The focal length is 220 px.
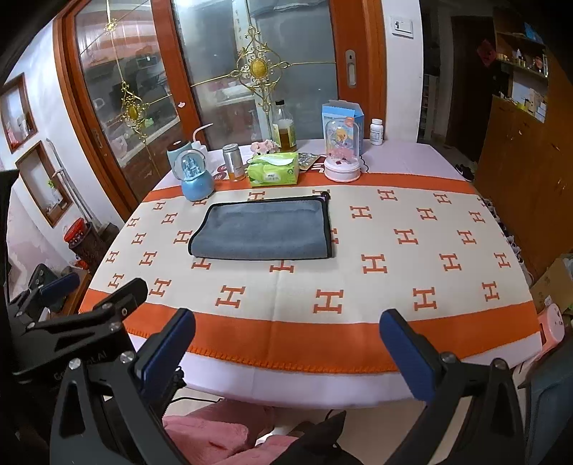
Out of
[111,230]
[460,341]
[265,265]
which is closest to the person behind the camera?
[460,341]

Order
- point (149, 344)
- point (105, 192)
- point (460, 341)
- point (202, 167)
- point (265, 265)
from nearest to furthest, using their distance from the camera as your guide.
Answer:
1. point (149, 344)
2. point (460, 341)
3. point (265, 265)
4. point (202, 167)
5. point (105, 192)

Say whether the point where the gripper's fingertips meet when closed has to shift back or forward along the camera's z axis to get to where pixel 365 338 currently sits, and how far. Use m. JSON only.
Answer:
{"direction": "forward", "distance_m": 0.170}

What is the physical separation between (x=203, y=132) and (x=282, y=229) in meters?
0.726

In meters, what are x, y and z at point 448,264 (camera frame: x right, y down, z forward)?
(0.327, 0.039, 0.358)

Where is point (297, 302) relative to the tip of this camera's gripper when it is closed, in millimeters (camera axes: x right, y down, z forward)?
(16, 59, 230)

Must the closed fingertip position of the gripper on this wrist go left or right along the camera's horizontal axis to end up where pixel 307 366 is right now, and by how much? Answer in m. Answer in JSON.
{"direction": "right", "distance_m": 0.028}

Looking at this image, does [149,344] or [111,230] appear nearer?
[149,344]

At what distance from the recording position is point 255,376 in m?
0.282

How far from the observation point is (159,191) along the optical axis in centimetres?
71.1

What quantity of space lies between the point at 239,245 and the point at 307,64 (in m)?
0.744

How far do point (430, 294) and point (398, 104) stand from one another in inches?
30.06

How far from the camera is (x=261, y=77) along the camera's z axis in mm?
668

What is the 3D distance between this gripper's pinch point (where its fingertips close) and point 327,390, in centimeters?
21.7

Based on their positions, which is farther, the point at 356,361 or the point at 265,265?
the point at 265,265

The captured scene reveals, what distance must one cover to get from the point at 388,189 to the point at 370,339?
41.1 centimetres

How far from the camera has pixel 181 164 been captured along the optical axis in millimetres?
538

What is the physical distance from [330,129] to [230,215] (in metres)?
0.338

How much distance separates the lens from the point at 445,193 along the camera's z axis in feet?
1.669

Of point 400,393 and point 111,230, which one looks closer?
point 400,393

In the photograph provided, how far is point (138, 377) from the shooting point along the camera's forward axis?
5.8 centimetres

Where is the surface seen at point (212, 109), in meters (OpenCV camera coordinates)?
(-0.333, -0.604, 0.792)

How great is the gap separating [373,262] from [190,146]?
0.712 m

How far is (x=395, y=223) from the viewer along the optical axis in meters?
0.454

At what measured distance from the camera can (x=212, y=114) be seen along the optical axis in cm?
81.3

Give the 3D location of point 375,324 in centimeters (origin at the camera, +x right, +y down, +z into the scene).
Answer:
(13.9, 12.6, 31.2)

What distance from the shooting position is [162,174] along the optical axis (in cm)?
109.3
